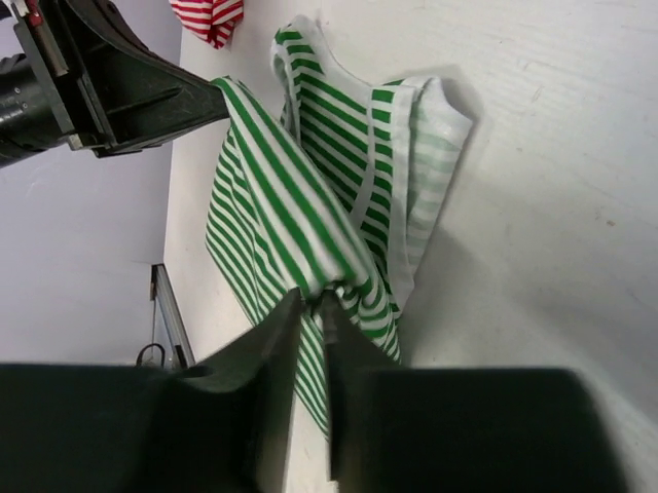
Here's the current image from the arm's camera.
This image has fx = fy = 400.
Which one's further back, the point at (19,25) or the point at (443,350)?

point at (19,25)

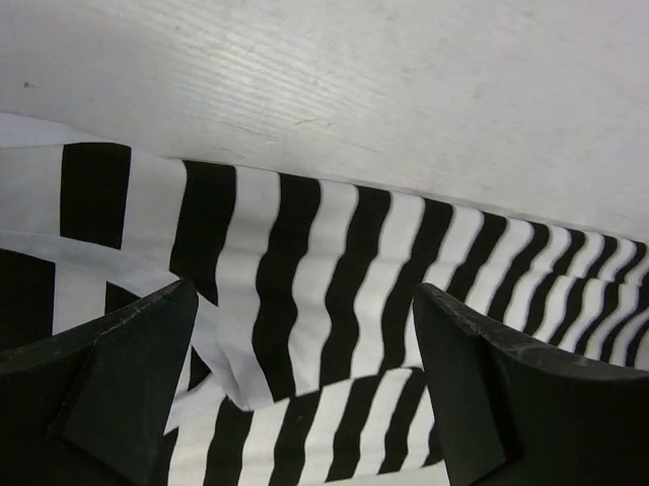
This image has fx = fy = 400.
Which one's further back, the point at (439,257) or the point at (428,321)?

point at (439,257)

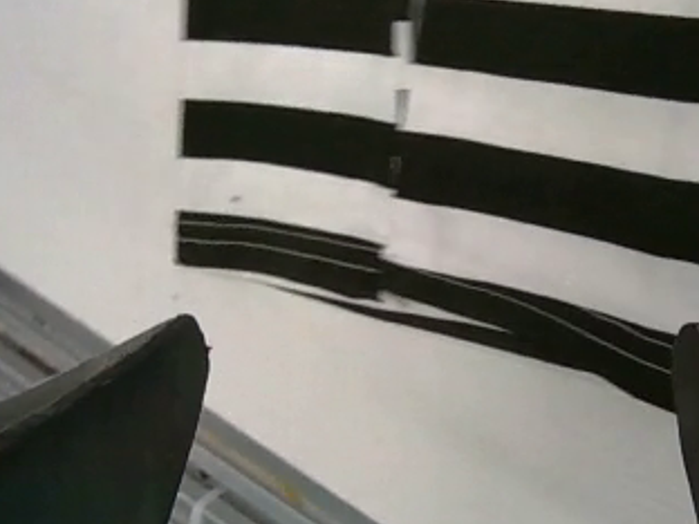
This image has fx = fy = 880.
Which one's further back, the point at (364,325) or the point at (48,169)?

point at (48,169)

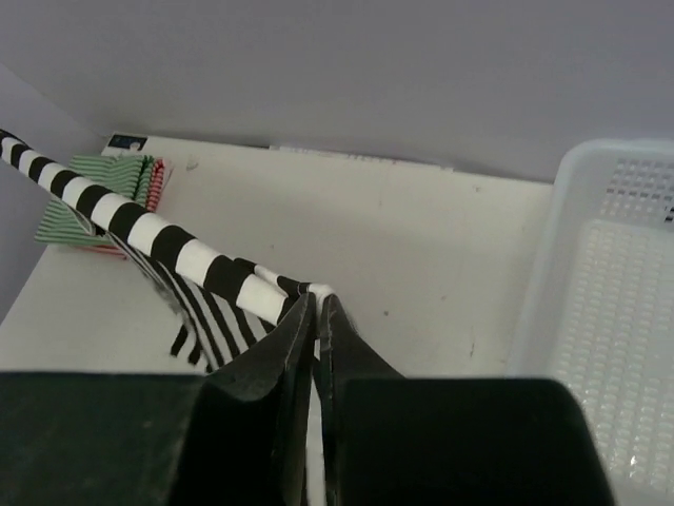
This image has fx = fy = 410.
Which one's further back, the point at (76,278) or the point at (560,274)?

point at (76,278)

